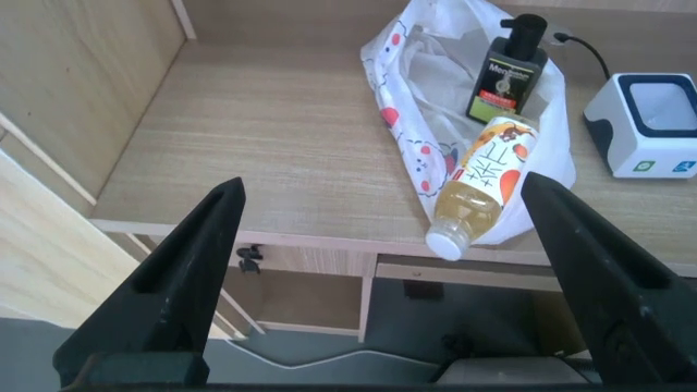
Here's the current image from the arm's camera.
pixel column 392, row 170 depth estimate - 415 mm.
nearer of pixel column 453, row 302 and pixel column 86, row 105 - Pixel column 86, row 105.
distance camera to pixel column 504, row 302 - 1048 mm.
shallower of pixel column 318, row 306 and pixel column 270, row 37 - Pixel column 270, row 37.
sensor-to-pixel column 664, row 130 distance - 380 mm.
